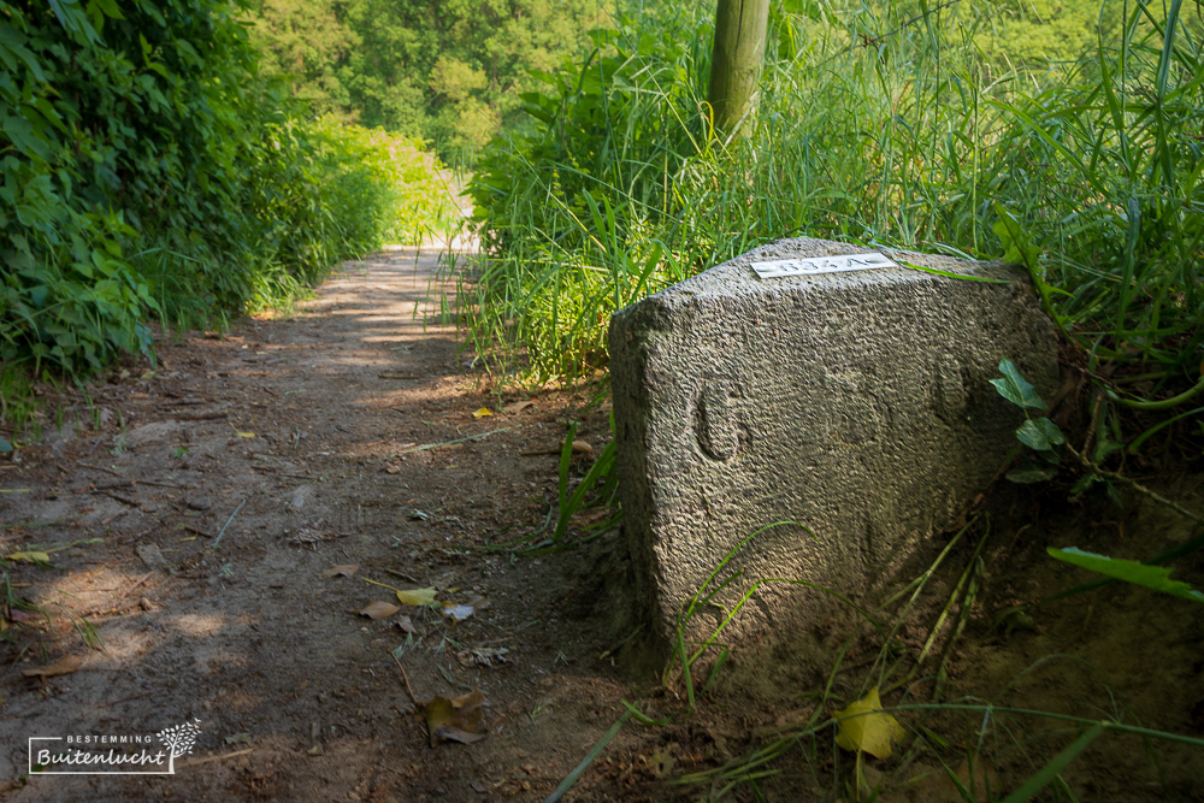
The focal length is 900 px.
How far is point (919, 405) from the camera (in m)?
0.68
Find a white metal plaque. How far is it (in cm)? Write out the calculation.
Pixel: (821, 265)
Edge pixels: (754, 270), (897, 265)
Apparent size = sqrt((897 - 754)**2 + (270 - 265)**2) = 143 px
True size ~ 11.2 cm
Distance = focal length * true size / apparent size = 900 * 11.2 / 143 = 70.5 cm
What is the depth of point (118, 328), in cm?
132.5
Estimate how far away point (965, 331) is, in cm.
68.0
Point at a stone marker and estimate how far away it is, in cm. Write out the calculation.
Pixel: (809, 420)
Edge pixels: (625, 525), (1033, 294)
Apparent size = sqrt((1033 - 625)**2 + (525 - 294)**2) = 469 px
True size ~ 35.0 cm
Distance = focal length * true size / apparent size = 900 * 35.0 / 469 = 67.2 cm
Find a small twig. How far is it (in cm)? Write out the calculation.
Pixel: (449, 442)
Edge pixels: (377, 461), (520, 425)
Apparent size = sqrt((520 - 377)**2 + (461 - 425)**2) = 147 px
True size ~ 19.9 cm
Distance = focal length * true size / apparent size = 900 * 19.9 / 147 = 121.8 cm
